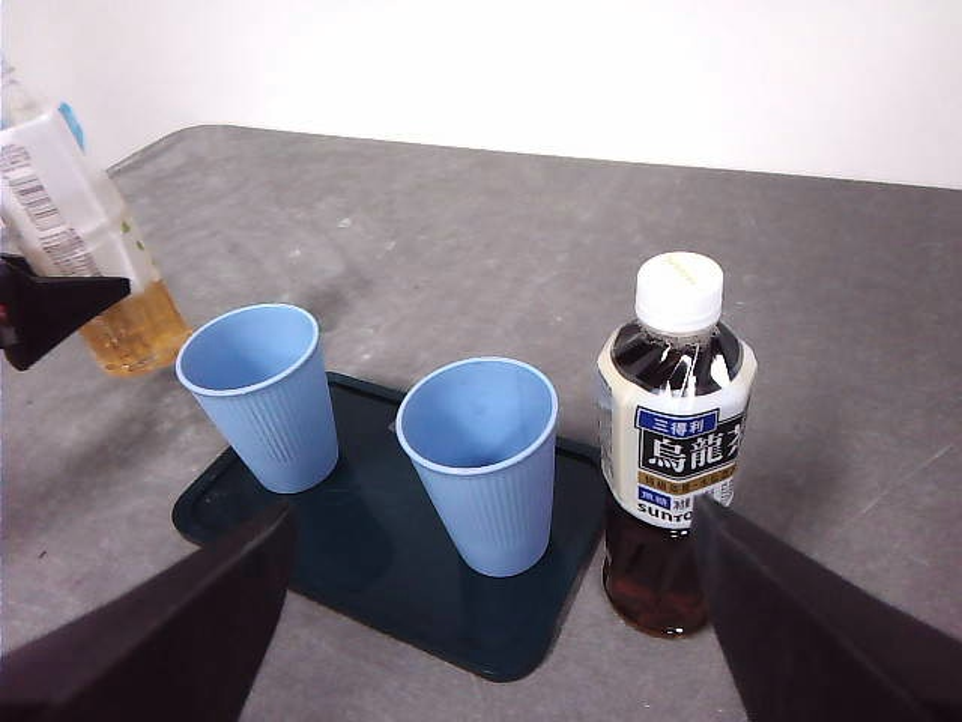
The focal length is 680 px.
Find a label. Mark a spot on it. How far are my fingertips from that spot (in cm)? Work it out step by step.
Where the fingertips would meet: at (498, 521), depth ~ 12.3 cm
Label: at (669, 447), depth ~ 26.3 cm
Ahead = object depth - fingertip depth = 26.3 - 12.3 = 14.0 cm
Right of the fingertips ~ 6.7 cm
Down from the fingertips ~ 0.5 cm
Total distance = sqrt(ahead**2 + right**2 + down**2) = sqrt(14.0**2 + 6.7**2 + 0.5**2) = 15.5 cm
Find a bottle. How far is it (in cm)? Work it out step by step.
Pixel: (677, 375)
Edges: (600, 430), (735, 455)
Apparent span = sqrt((735 - 600)**2 + (455 - 430)**2) = 137 px
Real span ~ 5.4 cm
Distance from the camera = focal length * real span / apparent span = 680 * 5.4 / 137 = 26.8 cm
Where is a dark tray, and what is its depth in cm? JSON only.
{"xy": [379, 560], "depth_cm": 40.6}
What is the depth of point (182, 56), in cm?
92.6
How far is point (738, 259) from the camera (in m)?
0.595
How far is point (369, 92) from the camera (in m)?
0.843
